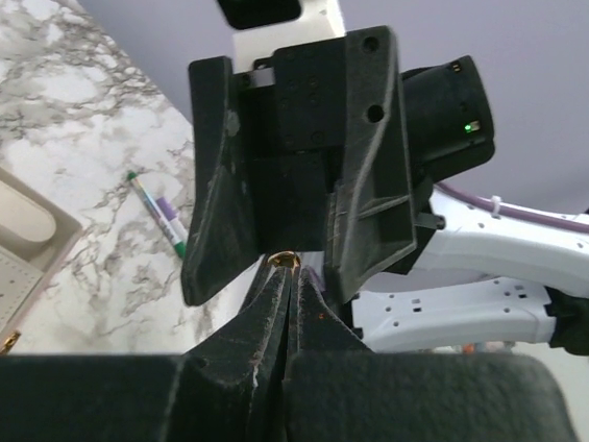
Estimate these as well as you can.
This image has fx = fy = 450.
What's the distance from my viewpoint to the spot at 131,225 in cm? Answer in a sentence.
Its depth is about 51.4 cm.
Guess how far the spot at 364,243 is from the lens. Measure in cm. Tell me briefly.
Depth: 17.4 cm.
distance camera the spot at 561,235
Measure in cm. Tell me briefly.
Approximately 37.0 cm.
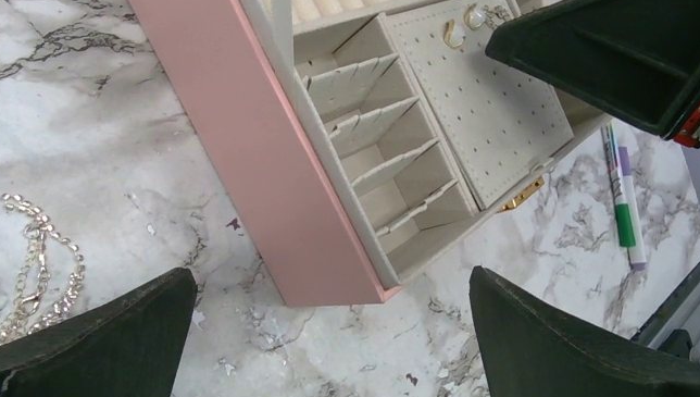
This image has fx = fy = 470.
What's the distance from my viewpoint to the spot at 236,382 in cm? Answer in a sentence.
Its depth is about 21.2 cm.
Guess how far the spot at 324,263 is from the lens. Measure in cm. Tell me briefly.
Depth: 19.0 cm.
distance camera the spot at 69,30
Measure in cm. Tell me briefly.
Approximately 20.4 cm.
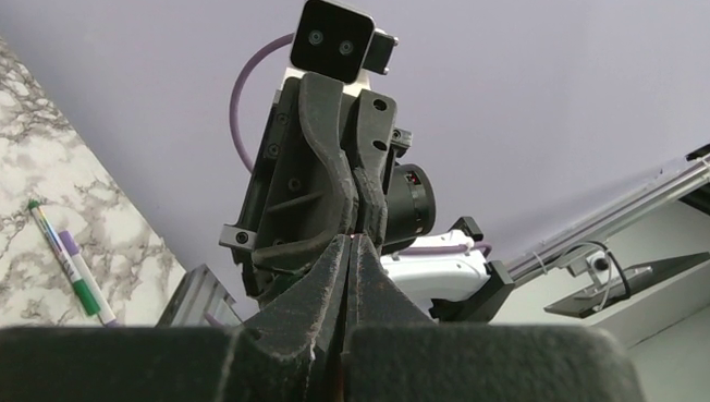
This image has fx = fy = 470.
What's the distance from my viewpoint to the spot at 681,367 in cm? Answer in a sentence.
Its depth is about 275.0 cm.
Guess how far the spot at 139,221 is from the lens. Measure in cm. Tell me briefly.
Depth: 72.3 cm.
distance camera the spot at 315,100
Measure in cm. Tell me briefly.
Approximately 22.7 cm.
